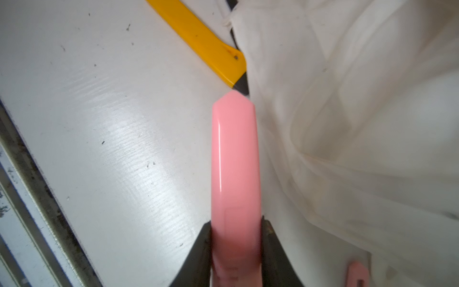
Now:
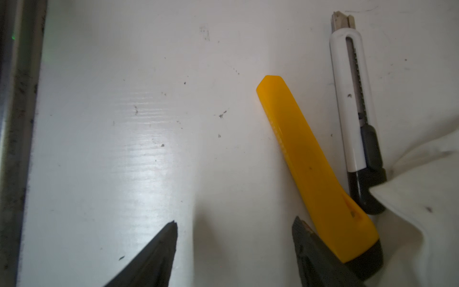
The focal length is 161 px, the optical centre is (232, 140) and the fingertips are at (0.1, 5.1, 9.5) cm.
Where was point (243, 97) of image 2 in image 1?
[138, 10]
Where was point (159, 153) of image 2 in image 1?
[95, 71]
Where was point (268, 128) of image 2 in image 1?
[162, 20]
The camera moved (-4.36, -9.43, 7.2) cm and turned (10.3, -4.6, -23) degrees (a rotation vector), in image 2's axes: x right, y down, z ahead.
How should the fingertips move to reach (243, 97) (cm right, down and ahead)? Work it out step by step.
Match in image 1: (138, 10)
Lens distortion: small, but non-square pixels can throw off triangulation
Depth by eye ≈ 13.4 cm
Right of the camera ≈ 0.9 cm
Down from the camera ≈ -3.3 cm
From the fingertips = (right, down, depth) - fingertips = (0.9, -3.3, 13.4) - (0.1, 5.1, 9.5) = (0.8, -8.4, 3.9) cm
Between the fingers? no
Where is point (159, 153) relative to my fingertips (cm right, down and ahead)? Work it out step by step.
Match in image 1: (95, 71)
Lens distortion: small
Corrected for the turn = (95, 71) rotated by (-10.3, 4.6, 23) degrees = (152, 67)
Disparity in y = 67 - 153 = -86 px
Pixels from centre = 67 - 140 = -73 px
Depth = (focal length × move down - pixels from centre × move ahead) / disparity = (161 × (-9.43) - (-73) × 7.2) / (-86) = (-1518.23 - (-525.6)) / (-86) = -992.63 / (-86) = 11.5 cm
Right of the camera = (x - centre x) × depth / focal length = (159 - 232) × 11.5 / 161 = -5.2 cm
Down from the camera = (y - centre y) × depth / focal length = (153 - 140) × 11.5 / 161 = 0.9 cm
From the fingertips = (right, down, depth) - fingertips = (-5.2, 0.9, 11.5) - (0.1, 5.1, 9.5) = (-5.3, -4.2, 2.0) cm
Between the fingers? no
